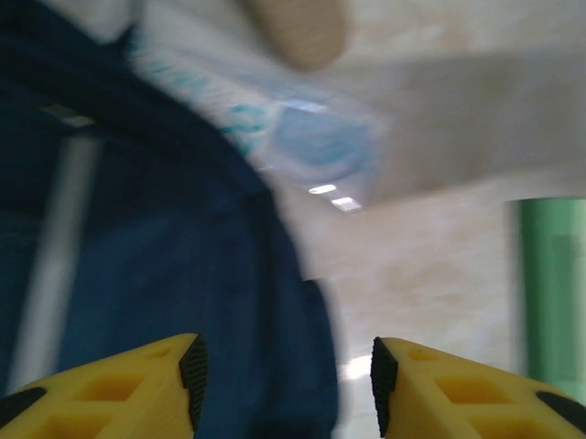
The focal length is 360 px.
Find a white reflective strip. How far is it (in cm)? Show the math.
Pixel: (35, 357)
Opposite edges: (35, 261), (75, 269)
Span in pixels = √((75 - 35)² + (269 - 261)²) = 41 px
Real span ≈ 2.2 cm
Depth = focal length × real span / span in pixels = 360 × 2.2 / 41 = 19.3 cm
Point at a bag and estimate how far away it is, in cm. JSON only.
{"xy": [181, 247], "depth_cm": 23.4}
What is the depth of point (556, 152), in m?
0.341
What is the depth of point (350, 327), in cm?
27.8
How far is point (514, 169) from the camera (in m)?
0.325
